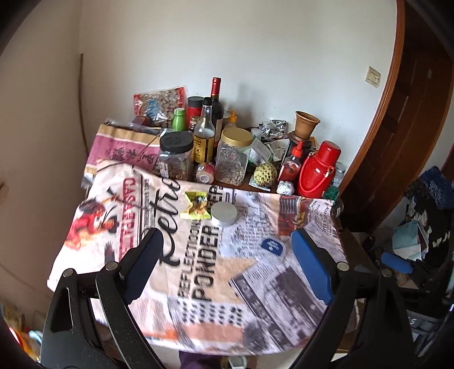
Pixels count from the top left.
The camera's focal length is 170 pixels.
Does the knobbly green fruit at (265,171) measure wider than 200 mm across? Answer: No.
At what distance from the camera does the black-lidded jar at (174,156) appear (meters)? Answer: About 0.423 m.
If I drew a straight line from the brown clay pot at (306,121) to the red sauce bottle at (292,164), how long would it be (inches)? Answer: About 5.5 in.
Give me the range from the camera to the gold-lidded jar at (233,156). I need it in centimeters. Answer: About 48.2 cm.
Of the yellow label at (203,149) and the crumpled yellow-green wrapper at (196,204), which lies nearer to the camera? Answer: The crumpled yellow-green wrapper.
